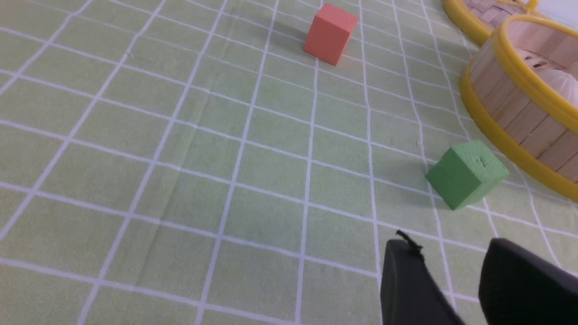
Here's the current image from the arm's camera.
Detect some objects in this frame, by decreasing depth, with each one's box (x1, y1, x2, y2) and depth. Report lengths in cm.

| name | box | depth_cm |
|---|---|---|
| red cube | [303, 3, 359, 65] | 36.0 |
| round wooden basket | [460, 15, 578, 201] | 34.9 |
| green cube | [426, 140, 509, 210] | 28.5 |

